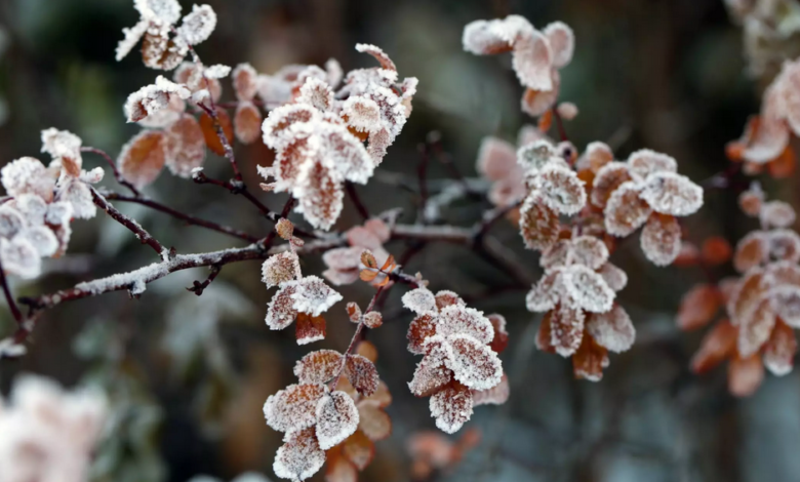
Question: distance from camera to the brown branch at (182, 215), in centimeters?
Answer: 24.3 centimeters

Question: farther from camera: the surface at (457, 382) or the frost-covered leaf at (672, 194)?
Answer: the frost-covered leaf at (672, 194)

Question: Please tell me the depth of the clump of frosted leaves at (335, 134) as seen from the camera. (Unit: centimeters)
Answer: 18.4 centimeters

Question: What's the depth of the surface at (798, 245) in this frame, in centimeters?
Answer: 28.6 centimeters

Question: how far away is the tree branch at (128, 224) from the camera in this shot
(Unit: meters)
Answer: 0.202 meters

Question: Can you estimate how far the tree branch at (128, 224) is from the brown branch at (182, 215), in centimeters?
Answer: 4.1 centimeters

